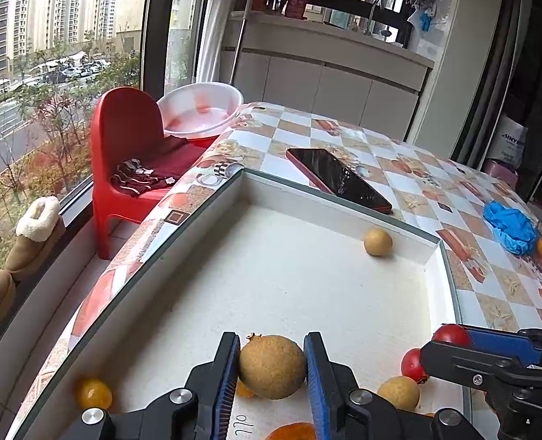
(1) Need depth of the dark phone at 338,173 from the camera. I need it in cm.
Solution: 39.0 centimeters
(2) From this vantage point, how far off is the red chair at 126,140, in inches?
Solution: 31.8 inches
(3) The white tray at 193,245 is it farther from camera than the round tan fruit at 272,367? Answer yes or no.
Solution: Yes
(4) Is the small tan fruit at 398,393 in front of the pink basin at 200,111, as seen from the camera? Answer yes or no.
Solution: Yes
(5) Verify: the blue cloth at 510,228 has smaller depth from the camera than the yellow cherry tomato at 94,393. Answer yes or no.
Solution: No
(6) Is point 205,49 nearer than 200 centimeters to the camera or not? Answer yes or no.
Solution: Yes
